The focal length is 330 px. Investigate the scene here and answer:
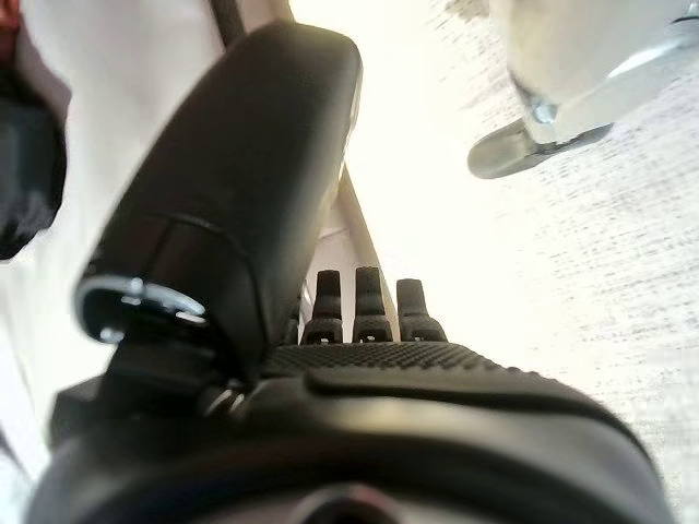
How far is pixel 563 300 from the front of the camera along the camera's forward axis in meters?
0.548

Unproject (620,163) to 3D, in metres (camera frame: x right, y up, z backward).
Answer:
(0.434, 0.142, -0.479)

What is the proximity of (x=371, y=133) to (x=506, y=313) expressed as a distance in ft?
1.427

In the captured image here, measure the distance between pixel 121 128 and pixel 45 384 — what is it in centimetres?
42.8

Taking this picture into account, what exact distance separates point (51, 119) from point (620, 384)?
90.2 centimetres

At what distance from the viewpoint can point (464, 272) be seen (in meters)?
0.627

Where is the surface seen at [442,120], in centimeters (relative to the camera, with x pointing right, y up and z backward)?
(21.8, 25.5, -60.4)

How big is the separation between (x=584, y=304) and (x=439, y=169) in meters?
0.327

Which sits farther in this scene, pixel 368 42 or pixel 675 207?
pixel 368 42

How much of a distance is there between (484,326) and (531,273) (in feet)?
0.425

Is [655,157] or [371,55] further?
[371,55]

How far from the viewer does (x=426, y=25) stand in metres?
0.593

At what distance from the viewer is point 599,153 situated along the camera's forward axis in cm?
49.2

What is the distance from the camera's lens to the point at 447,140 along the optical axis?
1.988 feet

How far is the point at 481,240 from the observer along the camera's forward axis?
60.2 cm

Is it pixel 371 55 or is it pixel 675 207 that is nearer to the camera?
pixel 675 207

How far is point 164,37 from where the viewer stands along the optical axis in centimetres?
40.8

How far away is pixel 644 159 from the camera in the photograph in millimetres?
464

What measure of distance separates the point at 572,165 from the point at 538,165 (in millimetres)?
45

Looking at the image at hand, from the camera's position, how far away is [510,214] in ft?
1.867

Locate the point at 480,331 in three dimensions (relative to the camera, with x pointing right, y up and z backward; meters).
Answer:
(0.299, -0.136, -0.631)
